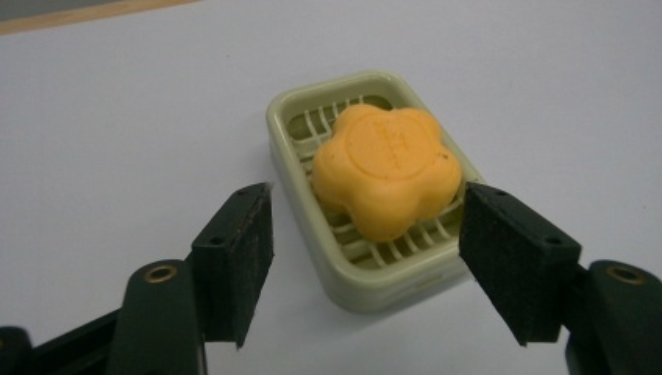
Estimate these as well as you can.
Where is the orange flower-shaped soap bar located with respect to the camera? Answer as x, y, z in centimetres, with axes x forward, y left, z up.
Answer:
(14.7, -2.5, 0.7)
